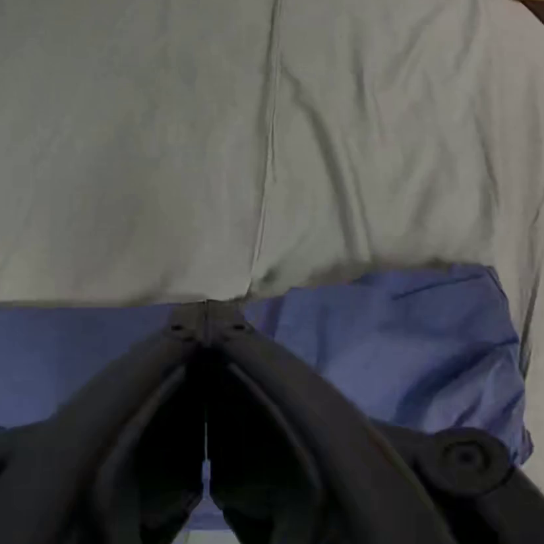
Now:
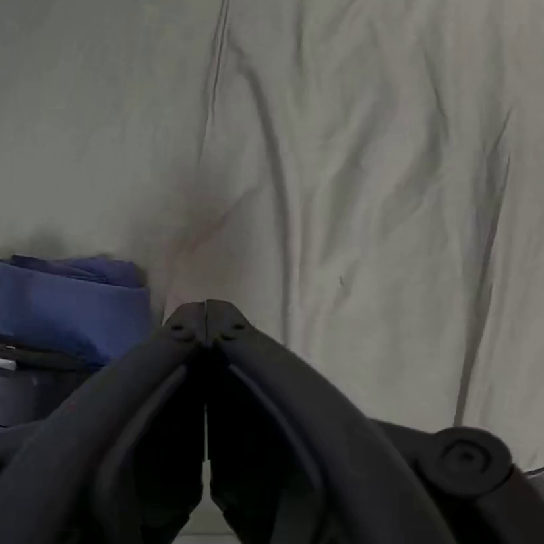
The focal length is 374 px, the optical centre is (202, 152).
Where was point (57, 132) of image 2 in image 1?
[73, 136]
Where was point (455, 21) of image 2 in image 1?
[499, 89]
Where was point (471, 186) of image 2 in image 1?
[516, 252]
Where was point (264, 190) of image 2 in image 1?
[334, 241]
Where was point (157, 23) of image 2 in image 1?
[194, 31]
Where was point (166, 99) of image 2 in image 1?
[213, 122]
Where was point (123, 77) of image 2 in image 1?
[157, 86]
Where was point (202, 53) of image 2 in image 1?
[252, 76]
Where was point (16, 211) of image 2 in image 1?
[18, 227]
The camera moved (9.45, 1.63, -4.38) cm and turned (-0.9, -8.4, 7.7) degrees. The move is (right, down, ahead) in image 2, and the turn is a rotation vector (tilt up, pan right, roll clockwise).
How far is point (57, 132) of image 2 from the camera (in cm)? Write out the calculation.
Same point in image 1: (73, 136)
Lens distortion: too large to triangulate
Estimated depth ≈ 42.4 cm
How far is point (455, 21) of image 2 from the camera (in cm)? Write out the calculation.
Same point in image 1: (499, 89)
Lens distortion: too large to triangulate
Estimated depth ≈ 31.4 cm
